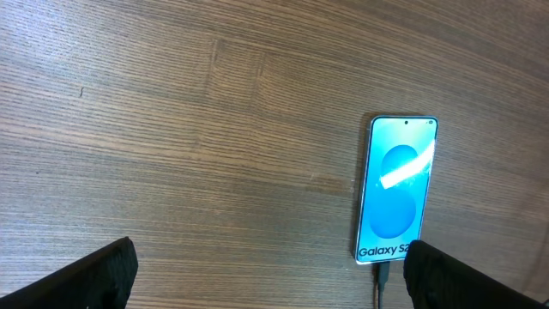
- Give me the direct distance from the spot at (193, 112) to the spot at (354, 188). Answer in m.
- Approximately 0.159 m
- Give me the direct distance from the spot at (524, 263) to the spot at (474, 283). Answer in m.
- Approximately 0.395 m
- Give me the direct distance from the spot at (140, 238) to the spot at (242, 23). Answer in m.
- Approximately 0.188 m
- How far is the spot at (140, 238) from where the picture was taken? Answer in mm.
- Approximately 226 mm
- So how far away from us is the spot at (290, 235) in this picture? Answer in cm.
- Approximately 25.7 cm
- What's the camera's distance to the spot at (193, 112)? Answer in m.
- Approximately 0.214 m
